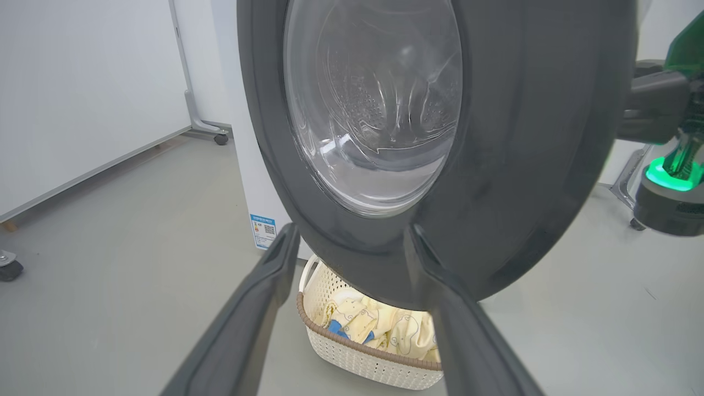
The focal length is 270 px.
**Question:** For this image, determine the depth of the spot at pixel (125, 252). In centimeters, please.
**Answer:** Looks like 70.2 centimeters.

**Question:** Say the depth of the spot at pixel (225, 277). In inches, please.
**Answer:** Maybe 25.5 inches.

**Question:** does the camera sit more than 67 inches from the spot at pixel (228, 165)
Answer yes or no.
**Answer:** No

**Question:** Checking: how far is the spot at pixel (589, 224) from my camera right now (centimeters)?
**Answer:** 85.3 centimeters or so.

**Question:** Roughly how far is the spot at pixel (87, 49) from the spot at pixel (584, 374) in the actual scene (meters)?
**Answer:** It comes to 1.530 meters.

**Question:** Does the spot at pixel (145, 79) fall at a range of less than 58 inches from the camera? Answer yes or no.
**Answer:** Yes

